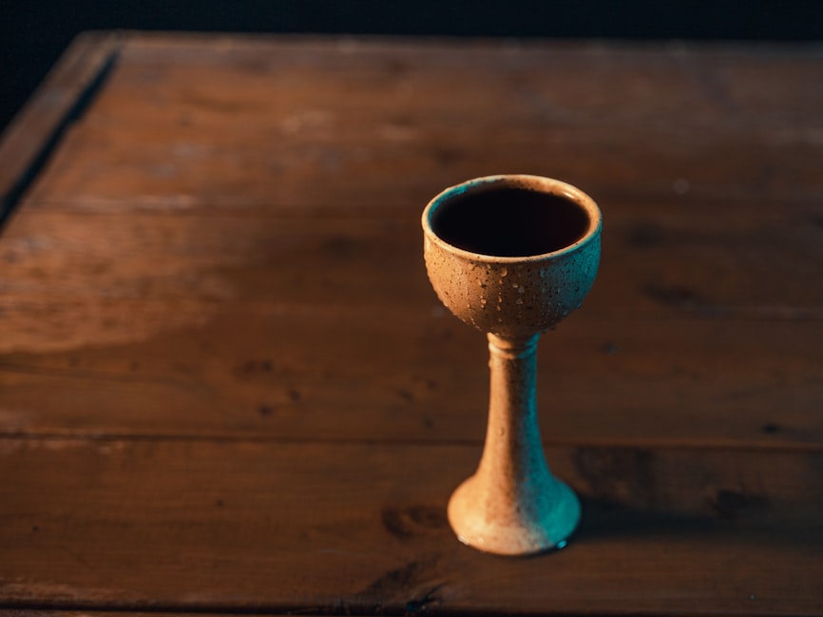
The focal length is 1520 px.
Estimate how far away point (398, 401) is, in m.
0.84
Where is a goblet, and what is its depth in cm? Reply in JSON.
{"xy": [513, 302], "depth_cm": 64.1}
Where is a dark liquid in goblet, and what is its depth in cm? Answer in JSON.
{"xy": [509, 221], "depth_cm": 70.1}
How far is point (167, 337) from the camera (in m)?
0.90
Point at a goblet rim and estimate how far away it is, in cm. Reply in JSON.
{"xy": [523, 183], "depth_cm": 69.5}
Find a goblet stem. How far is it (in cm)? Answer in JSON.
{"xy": [513, 467], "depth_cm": 72.7}
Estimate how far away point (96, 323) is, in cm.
90.7
